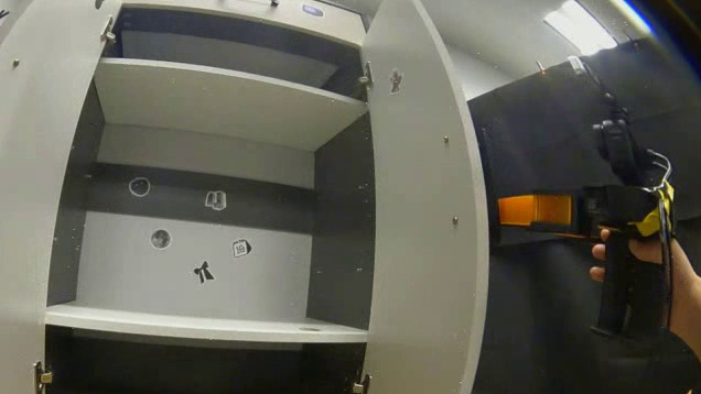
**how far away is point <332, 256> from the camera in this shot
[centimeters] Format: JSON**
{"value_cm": 66.1}

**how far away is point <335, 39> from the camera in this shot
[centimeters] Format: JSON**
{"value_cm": 63.6}

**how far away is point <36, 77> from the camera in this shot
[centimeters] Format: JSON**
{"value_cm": 21.3}

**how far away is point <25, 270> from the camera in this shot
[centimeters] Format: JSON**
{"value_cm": 22.0}

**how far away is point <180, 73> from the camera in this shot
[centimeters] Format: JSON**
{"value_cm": 49.7}

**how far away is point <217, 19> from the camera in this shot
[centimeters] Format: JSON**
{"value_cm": 55.0}

